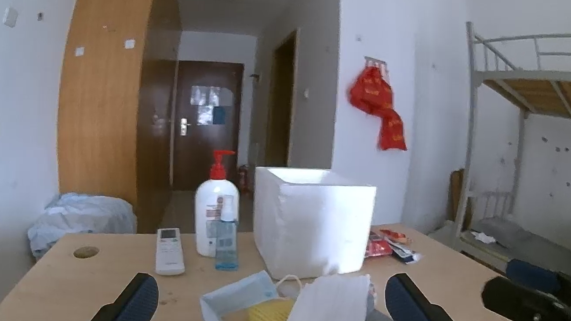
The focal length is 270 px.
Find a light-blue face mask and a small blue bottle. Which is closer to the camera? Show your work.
Light-blue face mask: pixel (258, 288), depth: about 32.2 cm
Small blue bottle: pixel (226, 240), depth: about 44.8 cm
Comparison: 32.2 < 44.8
Answer: light-blue face mask
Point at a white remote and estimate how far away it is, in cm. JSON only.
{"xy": [170, 256], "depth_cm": 44.8}
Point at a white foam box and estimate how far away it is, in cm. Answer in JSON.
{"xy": [311, 216], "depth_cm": 41.3}
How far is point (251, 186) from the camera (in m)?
4.030
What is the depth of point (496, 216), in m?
1.550
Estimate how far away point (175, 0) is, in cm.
217.5
